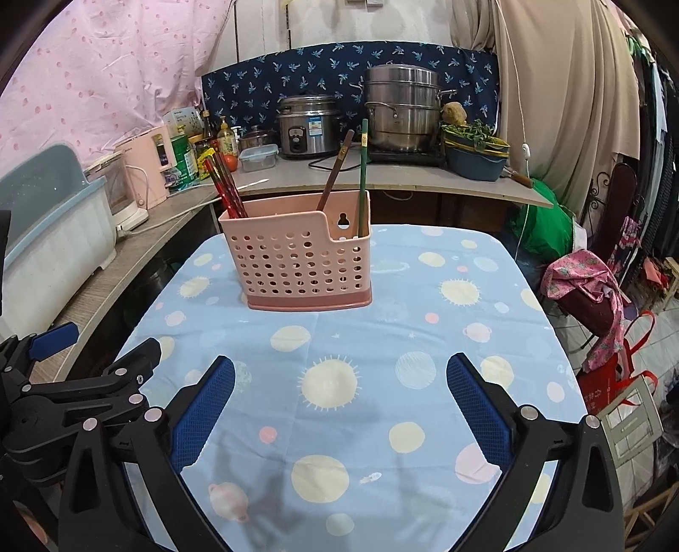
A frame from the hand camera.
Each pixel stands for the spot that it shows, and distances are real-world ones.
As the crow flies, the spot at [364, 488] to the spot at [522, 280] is 41cm.
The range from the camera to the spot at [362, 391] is 27cm.
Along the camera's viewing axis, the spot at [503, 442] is 6cm out.
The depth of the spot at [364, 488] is 19cm.
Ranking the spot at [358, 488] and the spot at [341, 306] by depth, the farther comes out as the spot at [341, 306].
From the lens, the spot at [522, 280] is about 39cm away.
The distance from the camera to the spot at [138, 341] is 33cm.
